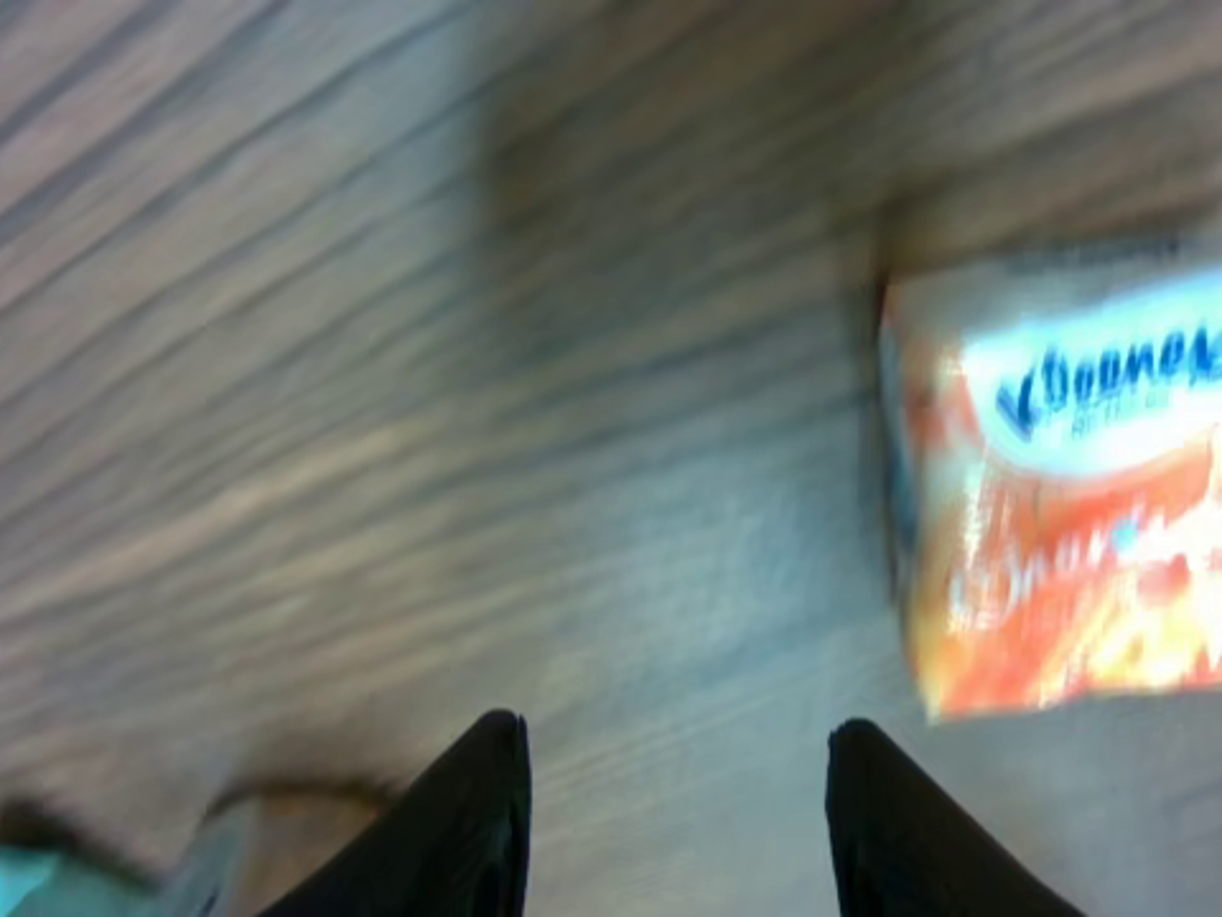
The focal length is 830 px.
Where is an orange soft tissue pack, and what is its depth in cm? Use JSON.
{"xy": [1093, 365], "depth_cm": 11.0}
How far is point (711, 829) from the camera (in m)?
0.198
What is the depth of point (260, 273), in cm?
12.4
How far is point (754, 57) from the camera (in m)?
0.109
